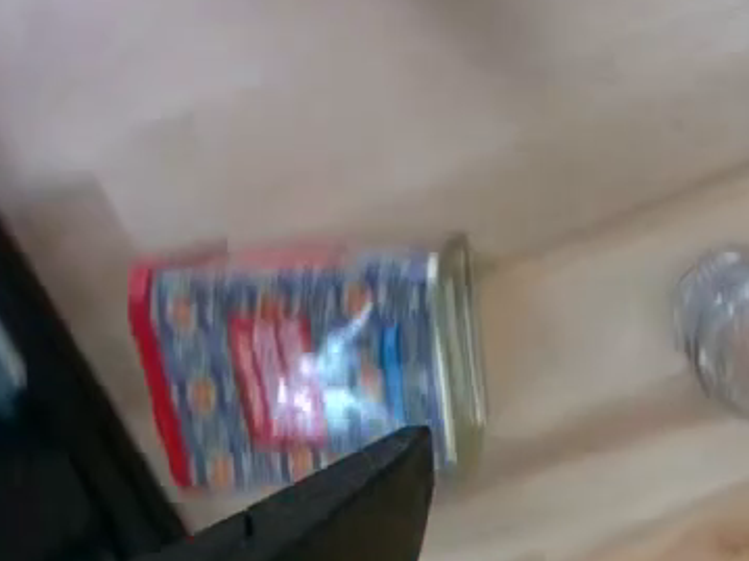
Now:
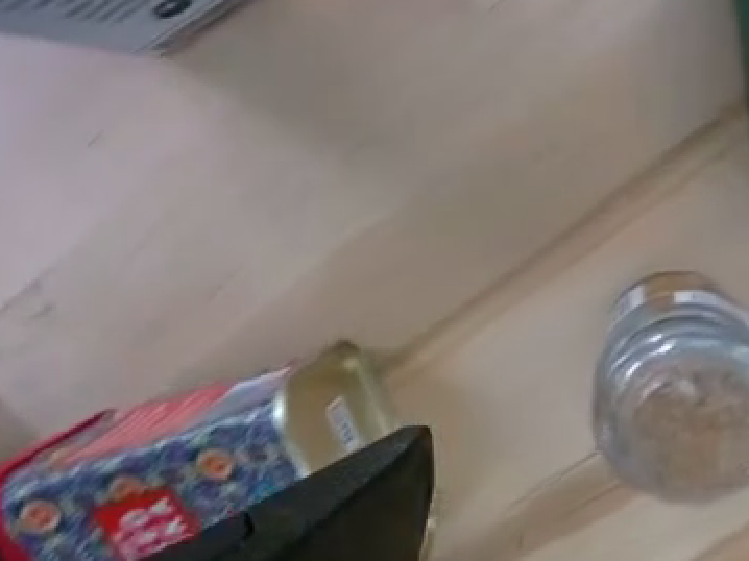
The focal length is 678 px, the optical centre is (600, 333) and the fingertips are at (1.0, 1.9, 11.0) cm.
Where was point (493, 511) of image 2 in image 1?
[538, 420]
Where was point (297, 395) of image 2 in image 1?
[435, 264]
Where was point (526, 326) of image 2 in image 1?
[613, 265]
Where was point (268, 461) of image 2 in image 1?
[407, 309]
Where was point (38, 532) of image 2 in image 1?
[178, 330]
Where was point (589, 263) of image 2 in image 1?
[677, 226]
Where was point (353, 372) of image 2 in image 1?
[458, 269]
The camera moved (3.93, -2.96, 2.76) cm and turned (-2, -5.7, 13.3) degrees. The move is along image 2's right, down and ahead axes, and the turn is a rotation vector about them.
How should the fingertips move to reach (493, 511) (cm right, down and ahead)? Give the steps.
In image 1: (538, 420)
Lens distortion: small
Corrected for the turn = (538, 420) rotated by (2, 5.7, -13.3) degrees = (624, 400)
Disparity in x = 624 - 493 = 131 px
Pixels from centre = 624 - 600 = 24 px
Depth = (focal length · move right - pixels from centre · move ahead) / disparity = (678 · 3.93 - 24 · 2.76) / 131 = (2664.54 - 66.24) / 131 = 2598.3 / 131 = 19.8 cm
Right of the camera = (x - centre x) · depth / focal length = (493 - 600) · 19.8 / 678 = -3.1 cm
Down from the camera = (y - centre y) · depth / focal length = (511 - 333) · 19.8 / 678 = 5.2 cm
From the fingertips = (right, down, depth) - fingertips = (-3.1, 5.2, 19.8) - (1.0, 1.9, 11.0) = (-4.1, 3.3, 8.8) cm
Would closing now pinch that exact spot? no
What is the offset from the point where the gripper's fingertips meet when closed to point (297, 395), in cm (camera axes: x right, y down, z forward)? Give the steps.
In image 1: (435, 264)
Lens distortion: small
Corrected for the turn = (435, 264) rotated by (2, 5.7, -13.3) degrees = (490, 273)
Disparity in x = 490 - 297 = 193 px
Pixels from centre = 490 - 600 = -110 px
Depth = (focal length · move right - pixels from centre · move ahead) / disparity = (678 · 3.93 - (-110) · 2.76) / 193 = (2664.54 - (-303.6)) / 193 = 2968.14 / 193 = 15.4 cm
Right of the camera = (x - centre x) · depth / focal length = (297 - 600) · 15.4 / 678 = -6.9 cm
Down from the camera = (y - centre y) · depth / focal length = (395 - 333) · 15.4 / 678 = 1.4 cm
From the fingertips = (right, down, depth) - fingertips = (-6.9, 1.4, 15.4) - (1.0, 1.9, 11.0) = (-7.9, -0.5, 4.4) cm
Would closing now pinch that exact spot? no
